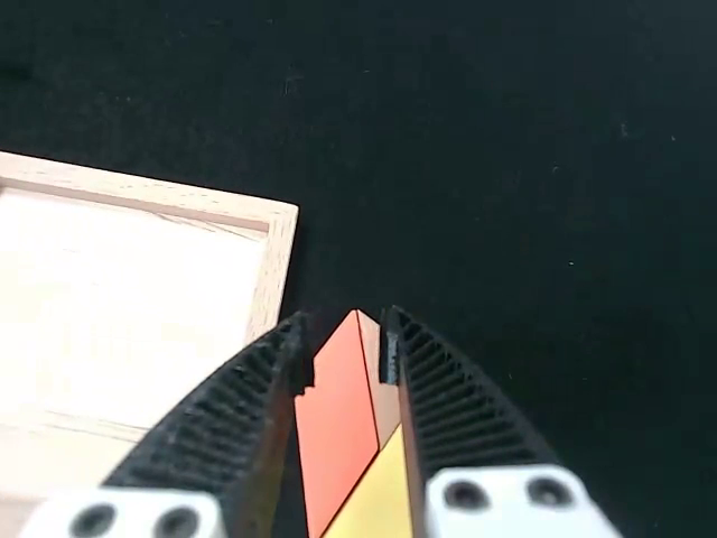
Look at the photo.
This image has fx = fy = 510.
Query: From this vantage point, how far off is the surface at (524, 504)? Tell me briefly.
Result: 7.5 centimetres.
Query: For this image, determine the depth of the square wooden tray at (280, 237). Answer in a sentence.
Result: The camera is 20.0 centimetres from the square wooden tray at (280, 237).
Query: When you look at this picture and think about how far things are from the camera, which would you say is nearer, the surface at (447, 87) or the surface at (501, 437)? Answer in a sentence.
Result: I'd say the surface at (501, 437).
